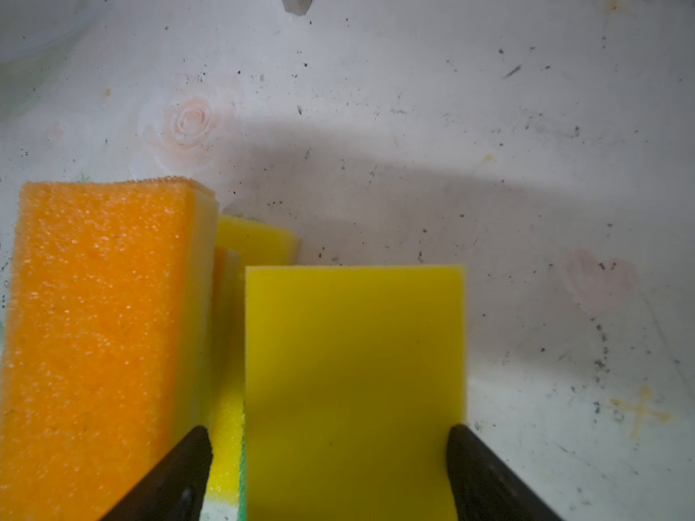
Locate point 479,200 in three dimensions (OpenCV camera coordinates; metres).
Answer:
(0.080, -0.033, 0.185)

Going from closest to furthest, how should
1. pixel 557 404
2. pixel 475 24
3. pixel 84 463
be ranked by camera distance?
1. pixel 84 463
2. pixel 557 404
3. pixel 475 24

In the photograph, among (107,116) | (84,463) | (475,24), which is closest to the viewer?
(84,463)

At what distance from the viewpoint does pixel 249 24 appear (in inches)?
8.69

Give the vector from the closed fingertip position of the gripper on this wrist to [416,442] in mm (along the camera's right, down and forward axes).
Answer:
(29, 3, 5)

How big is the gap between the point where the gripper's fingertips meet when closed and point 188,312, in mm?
62

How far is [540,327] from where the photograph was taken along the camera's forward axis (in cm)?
17.3

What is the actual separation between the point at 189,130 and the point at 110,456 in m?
0.208

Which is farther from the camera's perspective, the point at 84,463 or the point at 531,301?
the point at 531,301

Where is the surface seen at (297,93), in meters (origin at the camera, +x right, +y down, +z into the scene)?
(-0.036, -0.110, 0.210)

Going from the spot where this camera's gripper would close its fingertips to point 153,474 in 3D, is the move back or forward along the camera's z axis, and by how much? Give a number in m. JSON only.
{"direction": "back", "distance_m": 0.025}

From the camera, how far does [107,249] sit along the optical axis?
9.5 cm

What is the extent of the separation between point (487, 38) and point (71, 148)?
0.327 metres

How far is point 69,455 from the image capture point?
0.295ft

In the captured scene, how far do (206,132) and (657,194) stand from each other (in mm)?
285

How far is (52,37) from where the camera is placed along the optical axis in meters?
0.251

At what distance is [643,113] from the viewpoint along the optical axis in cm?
17.6

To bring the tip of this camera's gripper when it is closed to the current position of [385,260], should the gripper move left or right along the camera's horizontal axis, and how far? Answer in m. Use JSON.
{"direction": "right", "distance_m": 0.029}

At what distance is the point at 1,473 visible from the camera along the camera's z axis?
0.305 ft

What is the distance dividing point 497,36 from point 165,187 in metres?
0.210

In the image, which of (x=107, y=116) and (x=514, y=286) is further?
(x=107, y=116)

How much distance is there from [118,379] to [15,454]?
0.050 m

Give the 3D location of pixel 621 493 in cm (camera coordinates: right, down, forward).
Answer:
(14.5, 11.5, 16.0)

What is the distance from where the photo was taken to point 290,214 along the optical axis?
20.2 cm

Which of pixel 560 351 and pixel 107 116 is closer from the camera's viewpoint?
pixel 560 351

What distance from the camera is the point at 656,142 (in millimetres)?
174

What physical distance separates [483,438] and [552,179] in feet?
0.480
